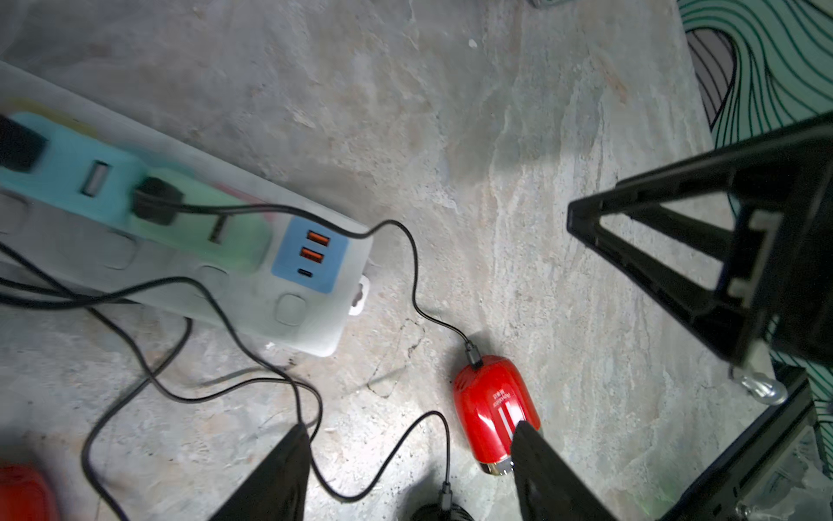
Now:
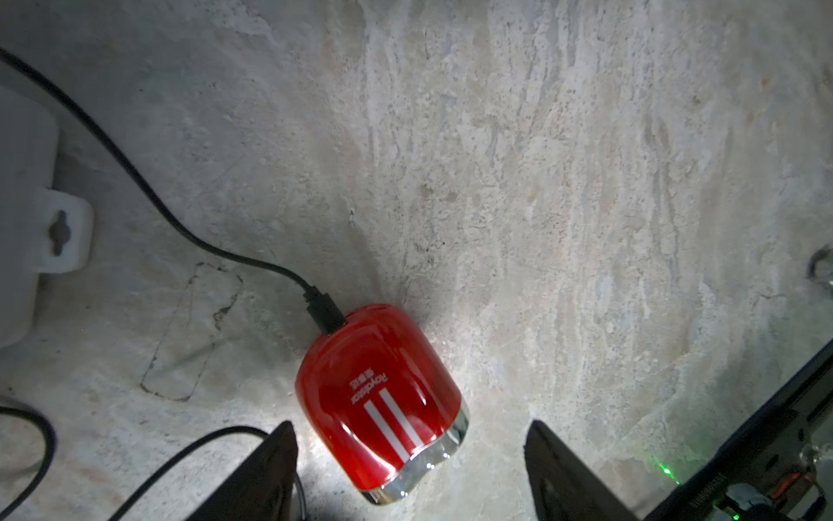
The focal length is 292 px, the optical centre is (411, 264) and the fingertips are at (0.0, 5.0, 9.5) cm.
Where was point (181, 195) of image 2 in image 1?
[405, 281]
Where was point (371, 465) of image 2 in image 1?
[494, 447]
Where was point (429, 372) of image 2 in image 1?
[527, 399]
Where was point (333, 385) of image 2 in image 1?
[482, 396]
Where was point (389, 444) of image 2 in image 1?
[506, 436]
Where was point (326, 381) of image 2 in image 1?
[477, 394]
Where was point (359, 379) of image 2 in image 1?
[497, 394]
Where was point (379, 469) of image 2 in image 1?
[499, 451]
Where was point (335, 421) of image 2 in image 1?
[479, 418]
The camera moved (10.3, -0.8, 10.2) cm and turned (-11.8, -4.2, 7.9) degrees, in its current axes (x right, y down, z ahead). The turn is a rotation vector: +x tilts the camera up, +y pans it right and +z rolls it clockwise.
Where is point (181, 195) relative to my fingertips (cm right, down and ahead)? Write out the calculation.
Same point in image 1: (405, 281)
Lens distortion: small
Without the rotation = (405, 281) rotated by (11.8, 4.2, -7.9) degrees = (425, 220)
Disparity in x = 425 - 181 = 244 px
Pixels from centre = 425 - 411 = 14 px
Depth = (focal length × move right - pixels from centre × move ahead) / disparity = (292 × 10.3 - 14 × 10.2) / 244 = (3007.6 - 142.8) / 244 = 2864.8 / 244 = 11.7 cm
Right of the camera ≈ -9.2 cm
Down from the camera ≈ -2.6 cm
Offset = (right, down, depth) - fingertips = (-9.2, -2.6, 11.7) - (0.0, 5.0, 9.5) = (-9.2, -7.6, 2.2) cm
Would the fingertips close on that exact spot? no
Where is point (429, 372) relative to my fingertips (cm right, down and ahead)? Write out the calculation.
Same point in image 1: (527, 399)
Lens distortion: small
Without the rotation = (527, 399) rotated by (11.8, 4.2, -7.9) degrees = (557, 317)
Disparity in x = 557 - 429 = 128 px
Pixels from centre = 557 - 411 = 146 px
Depth = (focal length × move right - pixels from centre × move ahead) / disparity = (292 × 10.3 - 146 × 10.2) / 128 = (3007.6 - 1489.2) / 128 = 1518.4 / 128 = 11.9 cm
Right of the camera ≈ 0.8 cm
Down from the camera ≈ 4.1 cm
Offset = (right, down, depth) - fingertips = (0.8, 4.1, 11.9) - (0.0, 5.0, 9.5) = (0.8, -0.9, 2.4) cm
Would the fingertips close on that exact spot? no
